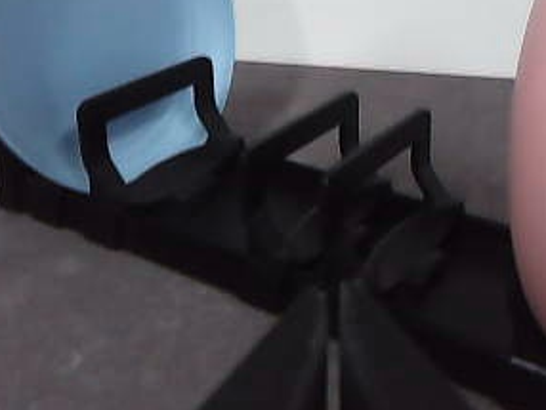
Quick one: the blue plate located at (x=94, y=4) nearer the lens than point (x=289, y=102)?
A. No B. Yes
B. Yes
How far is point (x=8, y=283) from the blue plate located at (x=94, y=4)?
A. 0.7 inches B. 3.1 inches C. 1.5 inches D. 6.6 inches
D. 6.6 inches
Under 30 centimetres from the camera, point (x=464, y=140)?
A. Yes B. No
B. No
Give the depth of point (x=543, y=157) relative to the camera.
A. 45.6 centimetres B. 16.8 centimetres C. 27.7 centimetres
C. 27.7 centimetres
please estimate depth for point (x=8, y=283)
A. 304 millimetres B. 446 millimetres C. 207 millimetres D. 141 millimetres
B. 446 millimetres
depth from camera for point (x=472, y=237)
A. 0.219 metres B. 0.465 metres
B. 0.465 metres
